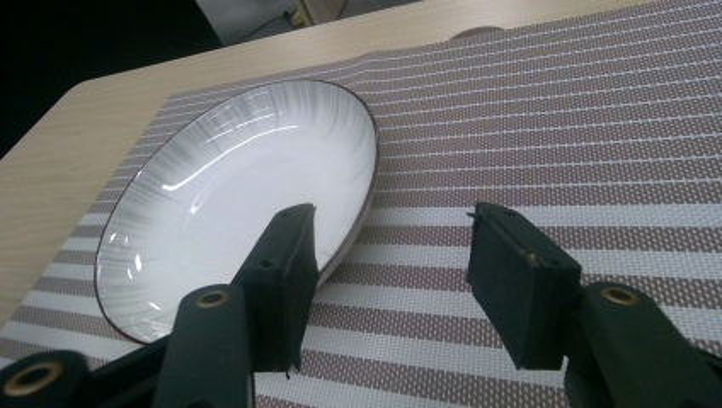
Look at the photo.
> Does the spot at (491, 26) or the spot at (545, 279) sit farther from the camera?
spot at (491, 26)
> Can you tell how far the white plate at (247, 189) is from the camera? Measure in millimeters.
254
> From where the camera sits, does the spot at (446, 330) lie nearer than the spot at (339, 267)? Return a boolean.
true
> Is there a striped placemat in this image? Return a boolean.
true
